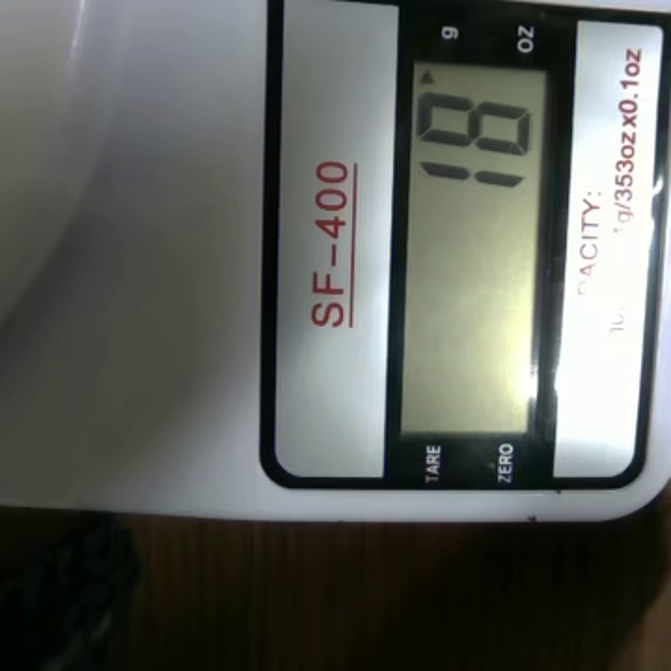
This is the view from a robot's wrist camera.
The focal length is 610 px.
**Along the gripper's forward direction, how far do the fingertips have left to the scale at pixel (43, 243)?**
That'd be 0.5 centimetres.

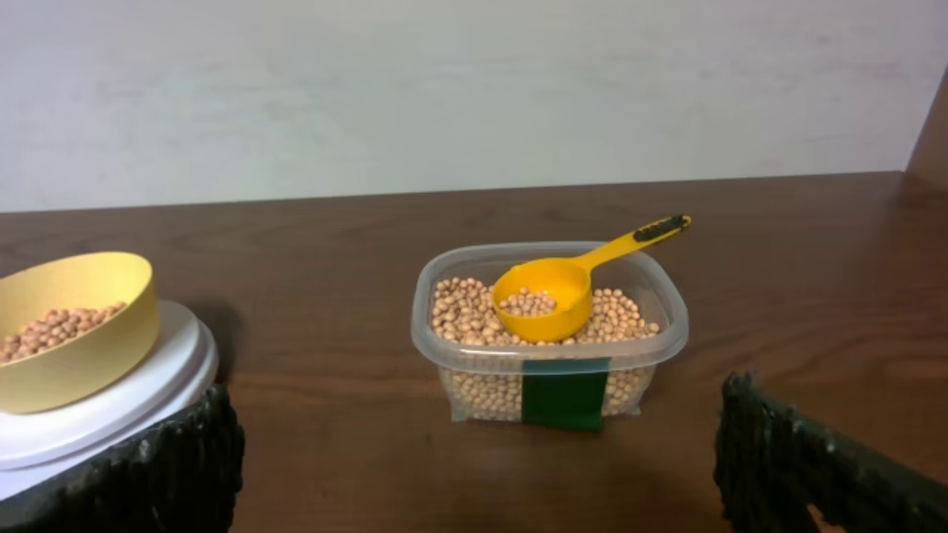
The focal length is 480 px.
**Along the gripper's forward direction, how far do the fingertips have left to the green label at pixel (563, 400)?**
That'd be 14.8 centimetres.

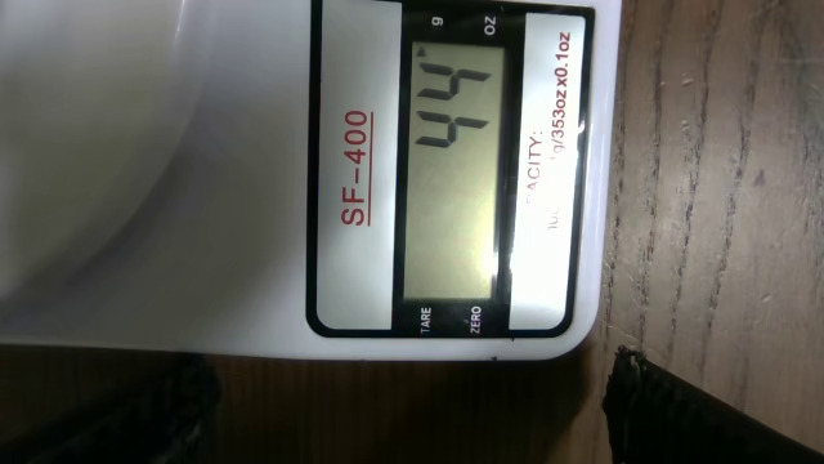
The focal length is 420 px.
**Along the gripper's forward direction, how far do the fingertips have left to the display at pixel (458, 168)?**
That'd be 1.3 centimetres.

